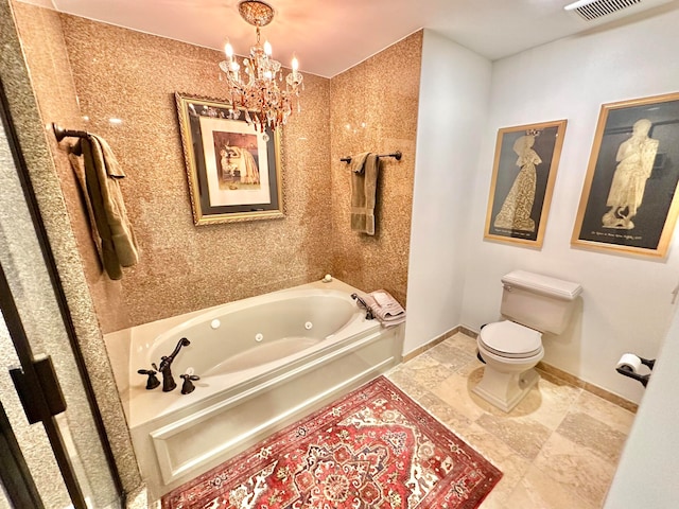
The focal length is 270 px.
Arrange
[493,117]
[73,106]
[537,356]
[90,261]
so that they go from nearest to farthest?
[90,261] → [73,106] → [537,356] → [493,117]

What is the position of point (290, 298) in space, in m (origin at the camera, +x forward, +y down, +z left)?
(2.39, 0.39, 0.44)

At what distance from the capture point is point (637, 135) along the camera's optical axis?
4.97ft

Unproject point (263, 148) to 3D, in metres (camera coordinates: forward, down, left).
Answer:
(2.14, -0.83, 0.60)

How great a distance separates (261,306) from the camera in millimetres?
2281

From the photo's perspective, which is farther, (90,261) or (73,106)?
(73,106)

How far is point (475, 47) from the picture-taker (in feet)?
6.02

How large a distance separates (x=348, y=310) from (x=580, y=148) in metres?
1.95

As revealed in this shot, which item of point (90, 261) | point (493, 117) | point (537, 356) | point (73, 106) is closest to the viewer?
point (90, 261)

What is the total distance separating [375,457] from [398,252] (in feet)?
4.23

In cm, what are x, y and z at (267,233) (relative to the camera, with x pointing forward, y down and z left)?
(235, -18, 62)

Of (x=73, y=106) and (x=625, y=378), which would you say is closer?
(x=73, y=106)

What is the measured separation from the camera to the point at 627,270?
164 cm

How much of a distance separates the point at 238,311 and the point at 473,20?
2.46 meters

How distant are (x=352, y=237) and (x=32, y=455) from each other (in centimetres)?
212

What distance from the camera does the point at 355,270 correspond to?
2.54 meters

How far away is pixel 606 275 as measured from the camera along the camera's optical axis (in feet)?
5.64

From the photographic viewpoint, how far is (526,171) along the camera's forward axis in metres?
1.96

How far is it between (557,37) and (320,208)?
2012mm

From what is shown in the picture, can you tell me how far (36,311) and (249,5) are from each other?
1609mm

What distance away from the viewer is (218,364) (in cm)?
207

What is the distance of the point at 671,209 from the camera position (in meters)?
1.46

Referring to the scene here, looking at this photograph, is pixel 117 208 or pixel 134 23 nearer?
pixel 117 208
